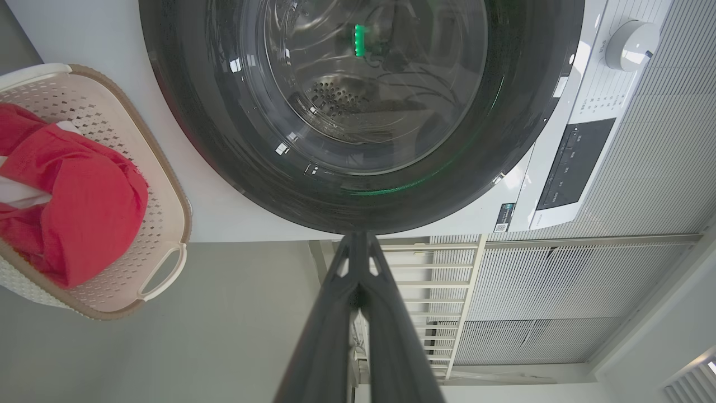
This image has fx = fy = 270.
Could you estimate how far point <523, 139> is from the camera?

37.5 centimetres from the camera.

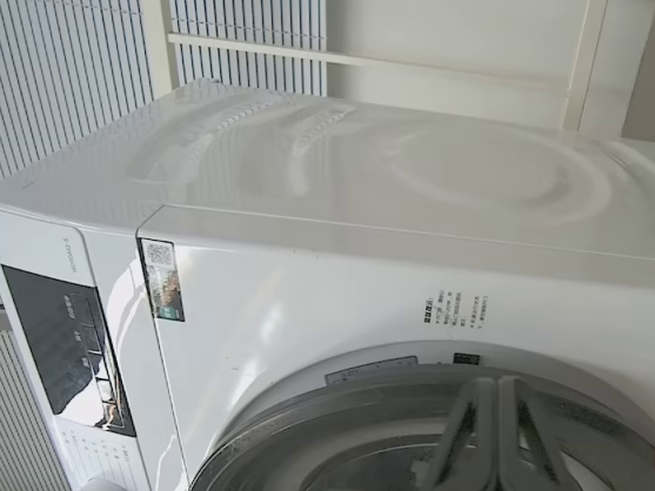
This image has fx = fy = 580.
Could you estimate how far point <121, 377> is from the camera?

54.1 centimetres from the camera.

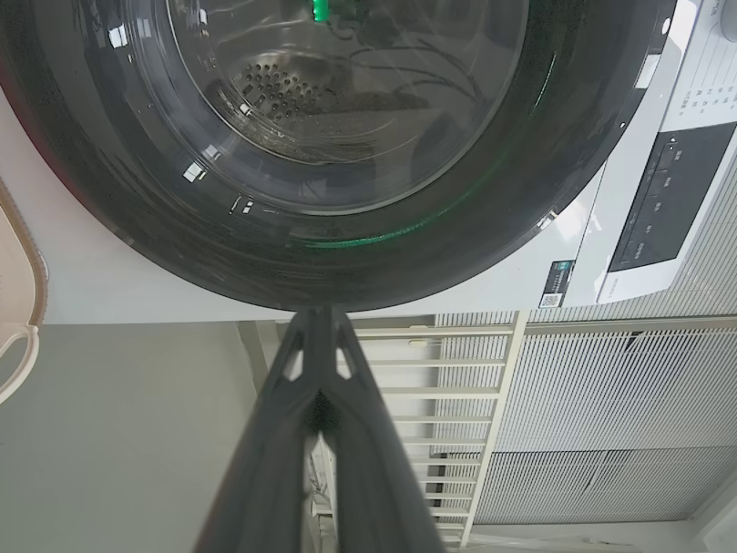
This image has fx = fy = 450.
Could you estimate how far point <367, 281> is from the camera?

46.1 centimetres from the camera.

